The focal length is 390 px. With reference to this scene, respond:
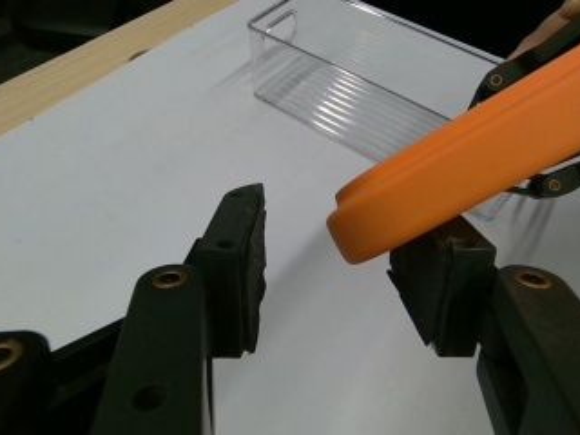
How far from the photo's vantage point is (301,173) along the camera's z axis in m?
0.340

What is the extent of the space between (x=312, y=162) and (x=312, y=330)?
0.152 meters

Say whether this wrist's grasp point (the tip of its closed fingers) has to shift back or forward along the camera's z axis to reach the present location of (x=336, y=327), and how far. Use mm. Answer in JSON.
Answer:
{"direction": "forward", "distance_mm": 151}

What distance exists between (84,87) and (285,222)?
251 millimetres

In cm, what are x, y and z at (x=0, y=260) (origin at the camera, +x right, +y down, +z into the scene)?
(-20.3, 3.0, 28.2)

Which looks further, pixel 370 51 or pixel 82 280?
pixel 370 51

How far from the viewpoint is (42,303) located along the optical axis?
0.265 meters

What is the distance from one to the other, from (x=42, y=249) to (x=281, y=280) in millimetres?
174

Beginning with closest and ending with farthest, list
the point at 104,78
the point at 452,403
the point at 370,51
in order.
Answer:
the point at 452,403 < the point at 104,78 < the point at 370,51

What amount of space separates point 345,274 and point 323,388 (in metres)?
0.080

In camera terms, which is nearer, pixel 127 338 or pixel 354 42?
pixel 127 338

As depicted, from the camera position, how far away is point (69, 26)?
84.8cm

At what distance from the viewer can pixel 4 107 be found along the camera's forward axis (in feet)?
1.317

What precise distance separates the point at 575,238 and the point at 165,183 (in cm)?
34.0

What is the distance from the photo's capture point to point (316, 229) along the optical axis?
12.09 inches

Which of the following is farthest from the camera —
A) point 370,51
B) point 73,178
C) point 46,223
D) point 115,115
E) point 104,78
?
point 370,51

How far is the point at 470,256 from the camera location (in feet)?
0.246

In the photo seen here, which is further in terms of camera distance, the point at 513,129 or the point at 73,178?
the point at 73,178

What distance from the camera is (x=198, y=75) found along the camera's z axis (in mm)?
411

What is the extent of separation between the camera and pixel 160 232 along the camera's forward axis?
30.0 centimetres

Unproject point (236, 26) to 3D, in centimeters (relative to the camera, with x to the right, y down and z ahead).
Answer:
(-6.3, -22.6, 46.7)

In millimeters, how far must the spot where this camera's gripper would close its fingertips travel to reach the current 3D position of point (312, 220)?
201

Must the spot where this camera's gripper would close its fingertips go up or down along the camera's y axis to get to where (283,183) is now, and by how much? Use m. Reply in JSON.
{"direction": "up", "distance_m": 0.030}

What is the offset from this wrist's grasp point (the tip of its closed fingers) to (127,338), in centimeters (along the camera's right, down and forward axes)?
(-3.9, 1.7, -5.0)

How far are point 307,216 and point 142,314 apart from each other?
0.251m

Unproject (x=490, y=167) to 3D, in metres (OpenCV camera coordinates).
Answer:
(0.036, -0.009, 0.068)

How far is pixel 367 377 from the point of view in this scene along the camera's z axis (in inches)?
9.62
